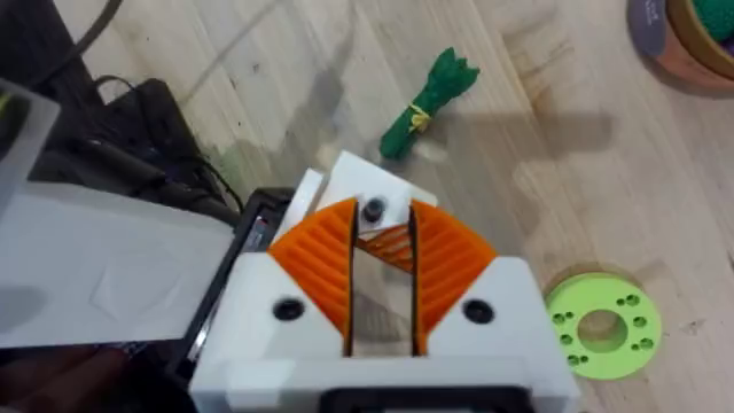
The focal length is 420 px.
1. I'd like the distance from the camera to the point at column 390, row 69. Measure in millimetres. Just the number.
361
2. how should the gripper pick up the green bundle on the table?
gently, around its tied middle
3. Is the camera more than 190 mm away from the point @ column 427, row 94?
yes
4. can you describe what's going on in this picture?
a white gripper with orange ribbed fingers is held over a light wooden surface. beyond it there's a dark green bundle tied with something yellow, and to the right a lime-green disc with holes in it. dark equipment and cables sit on the left, and part of a round container shows in the top right corner.
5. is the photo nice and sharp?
no, it's rather soft and blurry, though the main things are still easy to make out.
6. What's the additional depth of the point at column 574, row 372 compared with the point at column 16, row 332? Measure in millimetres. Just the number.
210
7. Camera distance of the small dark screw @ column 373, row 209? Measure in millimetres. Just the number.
201
